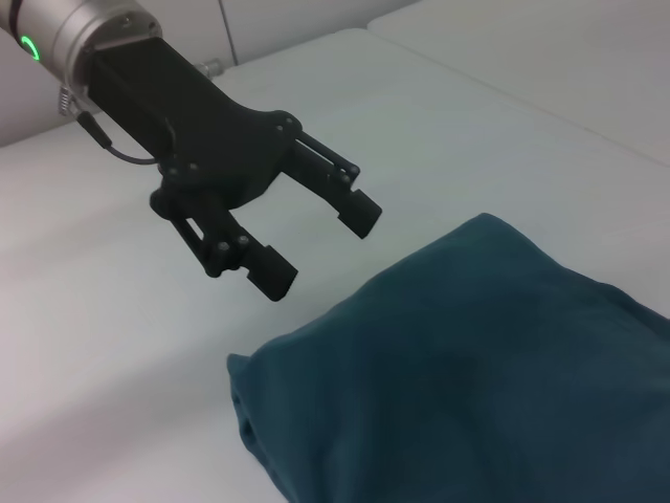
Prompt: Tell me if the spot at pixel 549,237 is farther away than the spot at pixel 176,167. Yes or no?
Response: yes

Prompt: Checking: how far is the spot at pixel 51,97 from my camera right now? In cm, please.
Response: Close to 77.8 cm.

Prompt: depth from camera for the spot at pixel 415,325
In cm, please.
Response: 41.4 cm from the camera.

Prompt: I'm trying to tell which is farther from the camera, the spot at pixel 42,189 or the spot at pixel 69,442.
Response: Looks like the spot at pixel 42,189.

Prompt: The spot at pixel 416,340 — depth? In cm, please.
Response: Roughly 40.4 cm.

